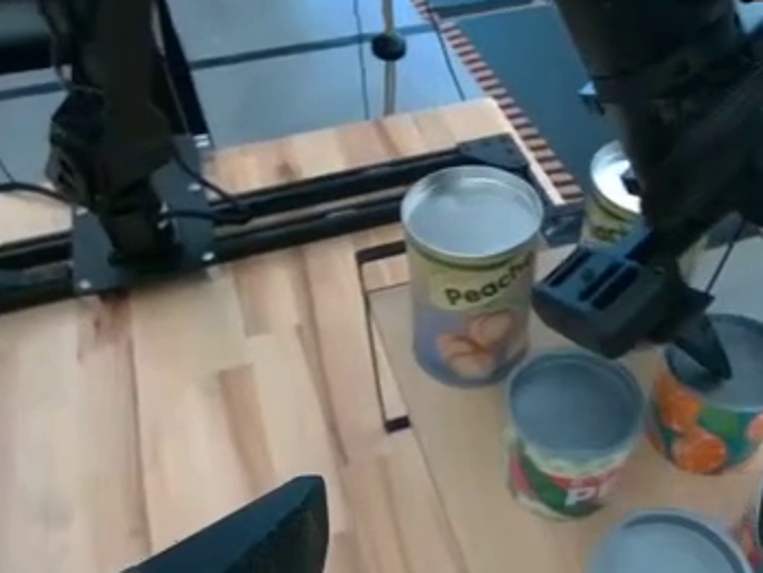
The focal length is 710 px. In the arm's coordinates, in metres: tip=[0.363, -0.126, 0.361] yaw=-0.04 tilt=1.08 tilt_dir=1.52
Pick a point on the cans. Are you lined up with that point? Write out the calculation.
Cans: pixel (573, 429)
Where the gripper would land, going straight down: below the image
Offset right in the image ≈ 0.029 m
Offset up in the image ≈ 0.132 m
Image right, in the arm's axes = (cos(yaw), sin(yaw)) = (cos(-0.04), sin(-0.04)) = (0.999, -0.040)
Image up, in the arm's axes = (-sin(yaw), cos(yaw)) = (0.040, 0.999)
Move = offset right * image right + offset up * image up = 0.029 * (0.999, -0.040) + 0.132 * (0.040, 0.999) = (0.034, 0.131) m
Goal = tip + move = (0.363, -0.126) + (0.034, 0.131) = (0.397, 0.005) m
Distance to move = sqrt(0.034^2 + 0.131^2) = 0.135 m
Lined up (within 0.02 m)? 0.135 >= 0.02, so no
